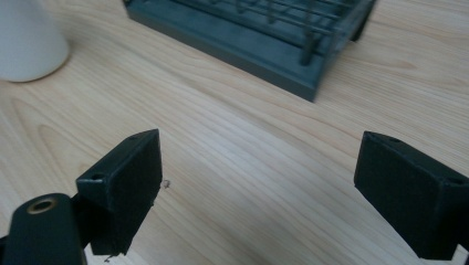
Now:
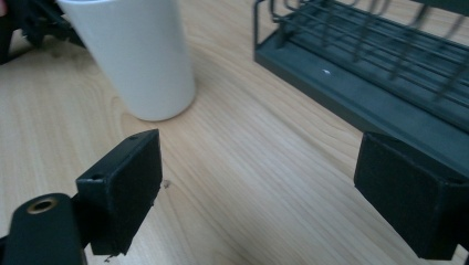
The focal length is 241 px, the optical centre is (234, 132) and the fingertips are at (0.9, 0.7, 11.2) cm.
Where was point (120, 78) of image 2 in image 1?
out of view
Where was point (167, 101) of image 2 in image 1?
[37, 59]
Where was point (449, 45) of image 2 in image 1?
out of view
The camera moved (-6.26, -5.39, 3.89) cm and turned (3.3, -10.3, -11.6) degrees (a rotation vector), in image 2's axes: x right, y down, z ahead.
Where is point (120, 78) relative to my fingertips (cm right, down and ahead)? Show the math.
In image 1: out of view, so can't triangulate
Depth ≈ 17.2 cm
Right of the camera = (x - centre x) * depth / focal length = (120 - 234) * 17.2 / 241 = -8.1 cm
Down from the camera = (y - centre y) * depth / focal length = (78 - 132) * 17.2 / 241 = -3.9 cm
From the fingertips = (right, down, depth) - fingertips = (-8.1, -3.9, 17.2) - (0.9, 0.7, 11.2) = (-9.0, -4.6, 6.0) cm
Between the fingers? no
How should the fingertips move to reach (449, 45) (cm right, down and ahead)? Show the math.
In image 1: out of view, so can't triangulate
Depth ≈ 20.1 cm
Right of the camera ≈ 18.1 cm
Down from the camera ≈ -7.3 cm
From the fingertips = (right, down, depth) - fingertips = (18.1, -7.3, 20.1) - (0.9, 0.7, 11.2) = (17.2, -8.0, 8.9) cm
Between the fingers? no
